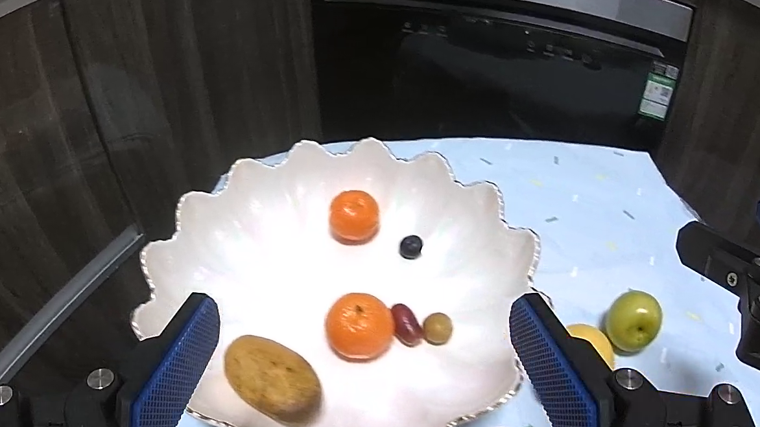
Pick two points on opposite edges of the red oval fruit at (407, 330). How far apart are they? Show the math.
Actual span ≈ 3.2 cm
Edge pixels: (403, 303), (411, 347)
Apparent span = √((411 - 403)² + (347 - 303)²) = 45 px
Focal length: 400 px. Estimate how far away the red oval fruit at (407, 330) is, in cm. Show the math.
Distance from the camera = focal length · actual span / apparent span = 400 · 3.2 / 45 = 28.4 cm
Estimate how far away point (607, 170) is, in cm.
43.0
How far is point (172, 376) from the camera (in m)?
0.076
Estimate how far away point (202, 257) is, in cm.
29.7
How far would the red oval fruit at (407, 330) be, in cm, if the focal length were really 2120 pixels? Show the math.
Distance from the camera = focal length · actual span / apparent span = 2120 · 3.2 / 45 = 150.8 cm
